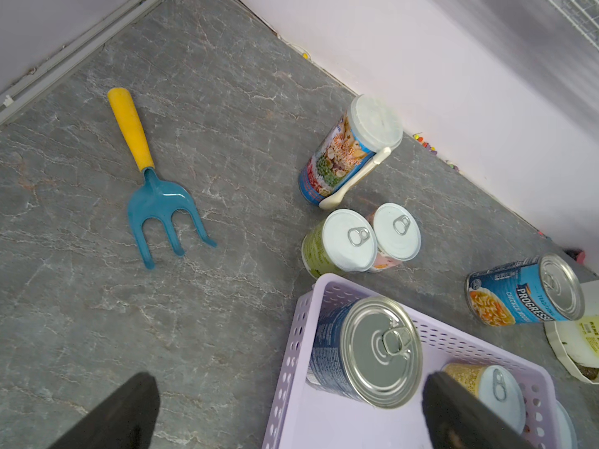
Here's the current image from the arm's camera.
I need to know which is nearer the camera, pixel (547, 133) or pixel (346, 136).
Answer: Pixel (346, 136)
Pick the farther one: pixel (146, 184) or pixel (561, 248).
Answer: Pixel (561, 248)
Depth of pixel (45, 320) from the viewer (m)?
Answer: 0.243 m
How far does pixel (146, 184) sit from pixel (346, 136) (m)?
Answer: 0.229 m
